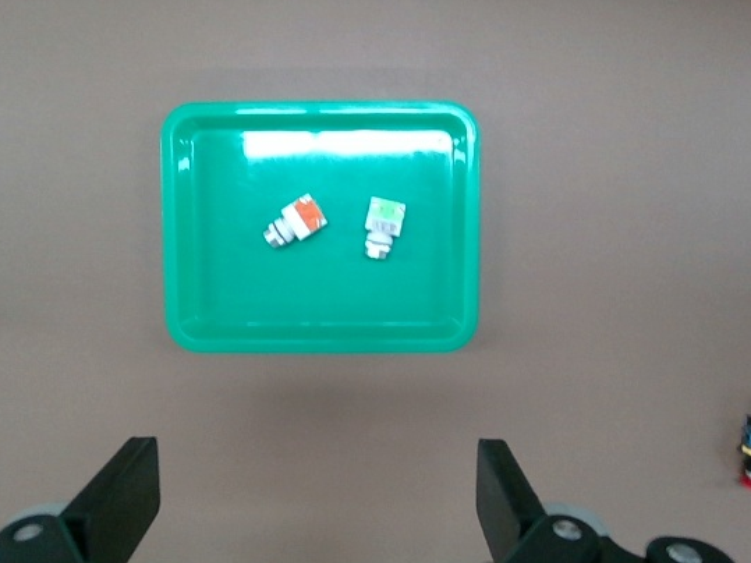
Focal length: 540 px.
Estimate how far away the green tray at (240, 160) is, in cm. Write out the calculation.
Real span ≈ 32.9 cm
Edges: (163, 227), (478, 227)
Span in the image = 478 - 163 = 315 px
Distance = focal length · real span / span in the image = 540 · 32.9 / 315 = 56.4 cm
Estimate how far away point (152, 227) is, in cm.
59.3
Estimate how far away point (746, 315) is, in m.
0.592
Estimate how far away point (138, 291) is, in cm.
59.8
